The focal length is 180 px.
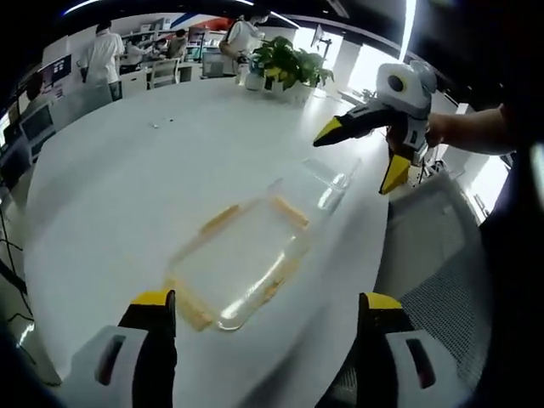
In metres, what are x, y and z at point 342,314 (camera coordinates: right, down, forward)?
(0.091, 0.129, 0.184)

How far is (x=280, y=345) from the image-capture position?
150 mm

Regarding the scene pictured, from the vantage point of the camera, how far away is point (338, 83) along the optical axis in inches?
149.49

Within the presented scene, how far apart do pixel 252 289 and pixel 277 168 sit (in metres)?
0.236

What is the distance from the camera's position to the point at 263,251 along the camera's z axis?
0.728 feet

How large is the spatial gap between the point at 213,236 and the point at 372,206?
324mm

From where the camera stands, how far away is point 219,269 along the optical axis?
0.193 m

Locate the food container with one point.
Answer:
(247, 255)

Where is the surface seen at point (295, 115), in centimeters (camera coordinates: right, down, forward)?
(9.8, -36.7, 62.2)

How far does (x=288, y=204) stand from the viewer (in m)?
0.288

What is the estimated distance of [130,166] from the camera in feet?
0.871

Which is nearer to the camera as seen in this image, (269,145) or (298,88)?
(269,145)

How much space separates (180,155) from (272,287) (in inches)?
11.55

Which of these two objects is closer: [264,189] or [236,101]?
[264,189]

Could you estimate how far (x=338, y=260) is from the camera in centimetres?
23.7

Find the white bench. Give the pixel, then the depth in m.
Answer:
(128, 187), 0.234 m

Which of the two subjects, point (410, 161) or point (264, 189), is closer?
point (410, 161)

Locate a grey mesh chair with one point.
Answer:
[442, 255]

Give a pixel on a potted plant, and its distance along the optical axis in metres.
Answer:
(289,64), 0.585 metres

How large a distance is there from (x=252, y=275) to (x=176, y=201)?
0.504 feet

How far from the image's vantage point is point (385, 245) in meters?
0.324
